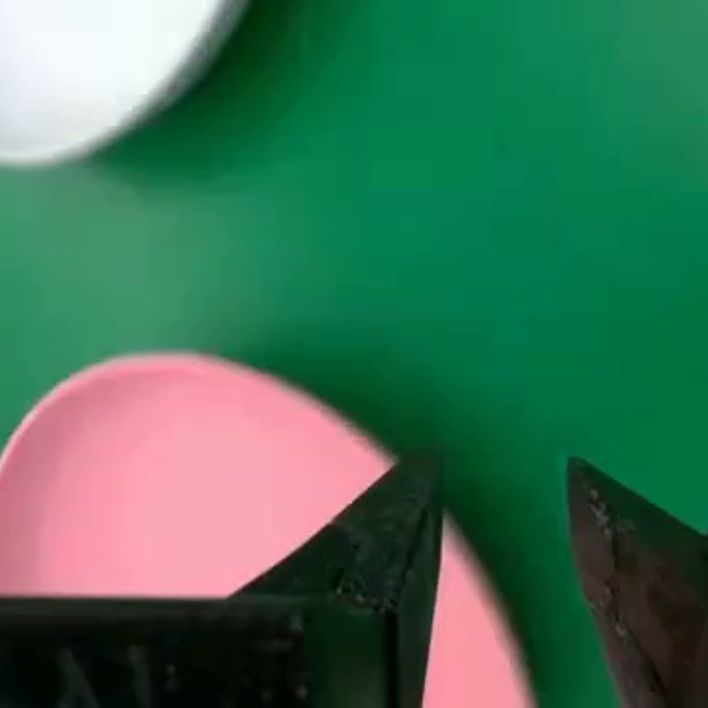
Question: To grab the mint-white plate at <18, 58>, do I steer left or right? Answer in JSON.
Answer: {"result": "left"}

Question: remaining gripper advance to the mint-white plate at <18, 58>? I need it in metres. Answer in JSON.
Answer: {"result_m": 0.142}

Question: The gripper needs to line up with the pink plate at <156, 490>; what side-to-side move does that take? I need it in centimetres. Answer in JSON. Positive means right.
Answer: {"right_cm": -10.6}

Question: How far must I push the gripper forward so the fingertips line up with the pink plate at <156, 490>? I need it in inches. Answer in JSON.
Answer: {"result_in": 3.7}

